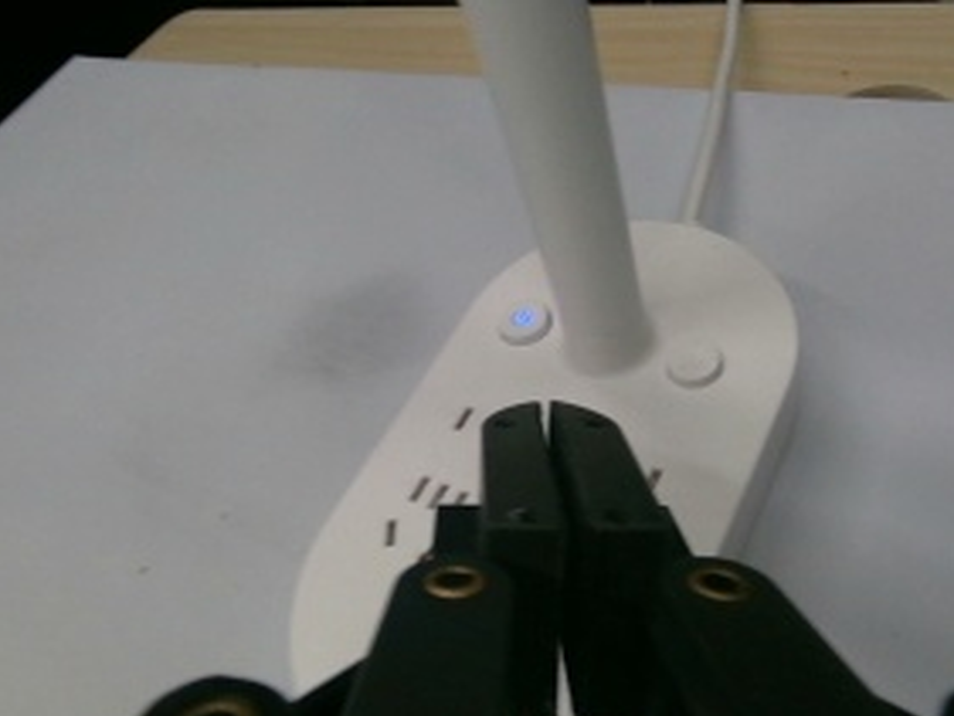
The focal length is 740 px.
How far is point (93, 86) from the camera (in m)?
0.502
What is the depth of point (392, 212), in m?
0.320
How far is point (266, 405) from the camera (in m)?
0.279
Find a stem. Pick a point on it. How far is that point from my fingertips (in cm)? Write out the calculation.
Where the fingertips would meet: pixel (525, 463), depth: about 11.2 cm
Stem: pixel (565, 188), depth: about 15.4 cm
Ahead = object depth - fingertip depth = 15.4 - 11.2 = 4.2 cm
Right of the fingertips: about 1.2 cm
Down from the fingertips: about -5.5 cm
Distance = sqrt(ahead^2 + right^2 + down^2) = sqrt(4.2^2 + 1.2^2 + (-5.5)^2) = 7.0 cm
